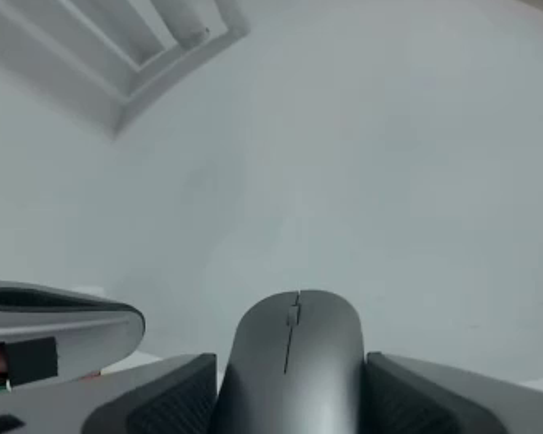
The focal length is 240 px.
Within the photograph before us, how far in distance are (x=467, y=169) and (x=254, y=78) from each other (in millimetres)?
775

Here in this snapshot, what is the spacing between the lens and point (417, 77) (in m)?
0.695

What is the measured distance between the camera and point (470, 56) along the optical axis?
0.668 meters

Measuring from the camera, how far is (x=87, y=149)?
820 mm

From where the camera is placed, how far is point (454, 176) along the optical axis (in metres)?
0.613

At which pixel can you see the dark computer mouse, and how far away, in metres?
(286, 378), 0.068 metres

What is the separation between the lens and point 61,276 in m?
0.686

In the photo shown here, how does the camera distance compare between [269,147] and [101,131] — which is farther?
[101,131]

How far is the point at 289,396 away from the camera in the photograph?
63mm

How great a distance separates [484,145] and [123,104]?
1428mm

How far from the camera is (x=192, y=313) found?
2.318 ft

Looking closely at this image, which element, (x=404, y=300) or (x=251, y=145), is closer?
(x=404, y=300)

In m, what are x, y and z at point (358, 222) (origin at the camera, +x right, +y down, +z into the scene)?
(0.244, 0.014, 0.652)

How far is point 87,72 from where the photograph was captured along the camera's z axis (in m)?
0.785

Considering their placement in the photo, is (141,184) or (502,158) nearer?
(502,158)

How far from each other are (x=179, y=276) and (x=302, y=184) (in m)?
0.485

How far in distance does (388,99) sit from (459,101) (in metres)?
0.255

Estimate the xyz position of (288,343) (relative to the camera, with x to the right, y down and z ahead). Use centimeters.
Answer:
(0.6, 4.7, 8.2)
